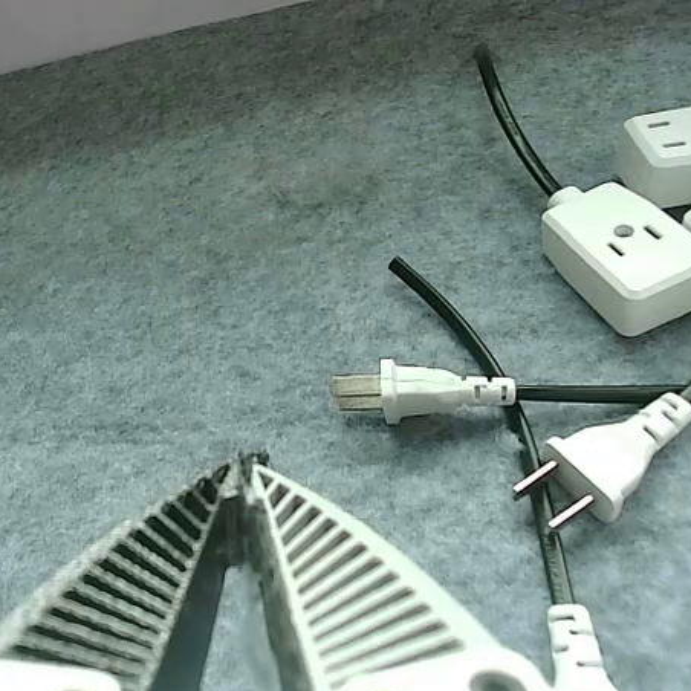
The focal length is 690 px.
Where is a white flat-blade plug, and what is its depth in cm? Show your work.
Pixel: (413, 390)
Edges: (330, 382), (483, 406)
Span in the image = √((483 − 330)² + (406 − 382)²) = 155 px
True span ≈ 4.5 cm
Depth = focal length × true span ÷ span in the image = 690 × 4.5 ÷ 155 = 20.0 cm
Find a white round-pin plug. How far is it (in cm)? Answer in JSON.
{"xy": [596, 467], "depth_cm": 17.7}
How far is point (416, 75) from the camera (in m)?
0.328
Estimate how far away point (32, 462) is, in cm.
25.0
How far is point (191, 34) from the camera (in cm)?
42.2
